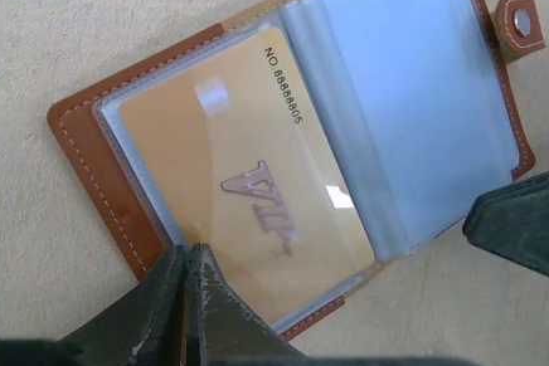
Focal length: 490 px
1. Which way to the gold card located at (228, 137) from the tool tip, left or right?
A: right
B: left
A
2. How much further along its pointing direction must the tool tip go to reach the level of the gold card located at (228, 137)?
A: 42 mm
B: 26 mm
B
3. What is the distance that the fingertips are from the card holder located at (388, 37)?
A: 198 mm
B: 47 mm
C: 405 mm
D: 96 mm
D
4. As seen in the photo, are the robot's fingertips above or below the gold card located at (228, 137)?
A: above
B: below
B
